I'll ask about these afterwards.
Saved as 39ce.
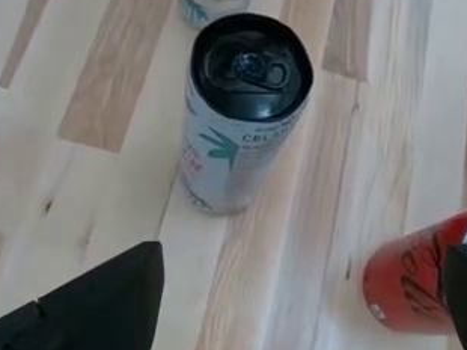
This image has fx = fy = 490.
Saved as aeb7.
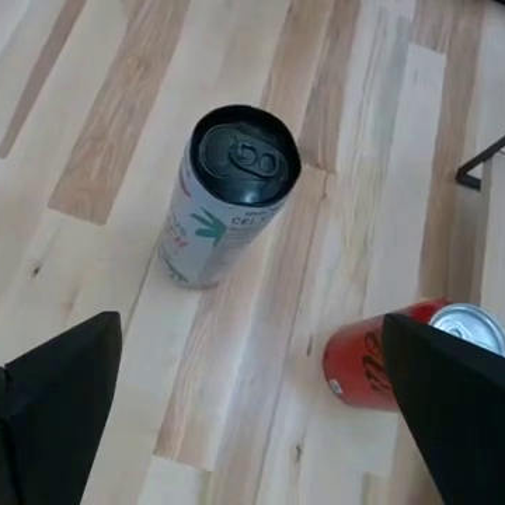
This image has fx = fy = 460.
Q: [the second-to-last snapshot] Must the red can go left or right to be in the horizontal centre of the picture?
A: left
